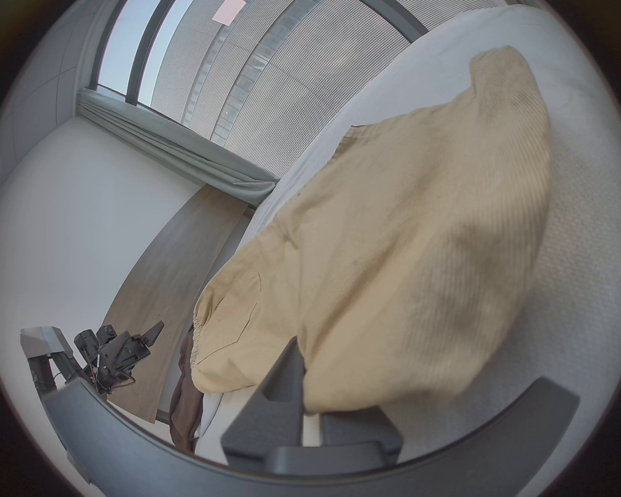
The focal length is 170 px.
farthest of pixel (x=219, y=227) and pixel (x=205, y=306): pixel (x=219, y=227)
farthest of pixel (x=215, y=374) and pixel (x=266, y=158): pixel (x=266, y=158)
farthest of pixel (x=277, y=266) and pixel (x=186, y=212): pixel (x=186, y=212)
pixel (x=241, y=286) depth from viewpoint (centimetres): 23.5
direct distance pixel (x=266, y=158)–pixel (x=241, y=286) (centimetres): 111.9
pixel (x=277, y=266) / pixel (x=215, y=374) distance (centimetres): 15.0
